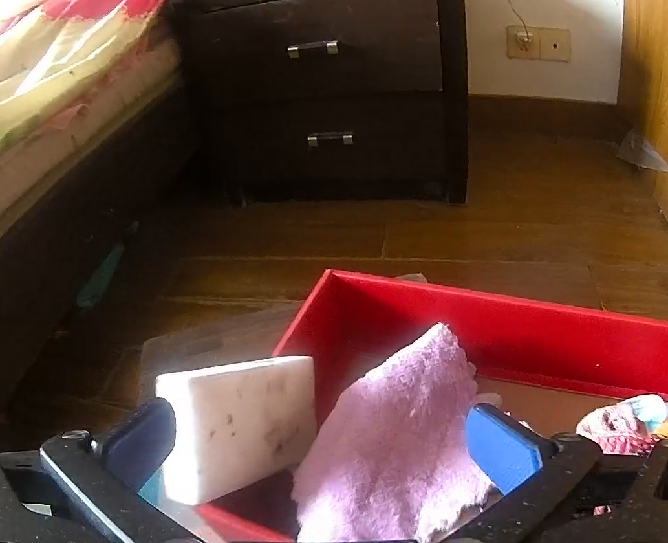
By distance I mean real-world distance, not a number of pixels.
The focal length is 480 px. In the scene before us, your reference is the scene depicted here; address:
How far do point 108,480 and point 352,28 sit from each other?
2.686 ft

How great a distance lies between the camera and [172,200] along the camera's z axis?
1056 mm

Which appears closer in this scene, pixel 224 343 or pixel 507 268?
pixel 224 343

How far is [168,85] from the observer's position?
2.698ft

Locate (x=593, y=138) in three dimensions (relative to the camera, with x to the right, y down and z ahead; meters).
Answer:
(0.680, -0.356, 1.106)

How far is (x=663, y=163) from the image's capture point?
0.82 metres

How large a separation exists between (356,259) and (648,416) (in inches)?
25.94

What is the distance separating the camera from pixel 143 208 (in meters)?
0.77

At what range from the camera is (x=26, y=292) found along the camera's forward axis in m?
0.52

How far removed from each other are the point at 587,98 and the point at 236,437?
1.22 m

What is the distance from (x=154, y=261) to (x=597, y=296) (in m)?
0.82

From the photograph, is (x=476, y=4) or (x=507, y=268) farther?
(x=476, y=4)

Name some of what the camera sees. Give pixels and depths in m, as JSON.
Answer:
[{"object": "nightstand", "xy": [325, 80], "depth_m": 0.827}, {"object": "white block", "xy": [237, 430], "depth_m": 0.209}]

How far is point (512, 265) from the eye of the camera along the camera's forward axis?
78.3cm

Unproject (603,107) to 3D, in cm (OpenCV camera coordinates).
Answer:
(69.0, -42.7, 105.3)

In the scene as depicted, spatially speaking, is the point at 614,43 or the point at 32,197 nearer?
the point at 32,197

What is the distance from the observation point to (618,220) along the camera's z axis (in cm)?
84.6

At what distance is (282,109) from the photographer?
0.88 meters
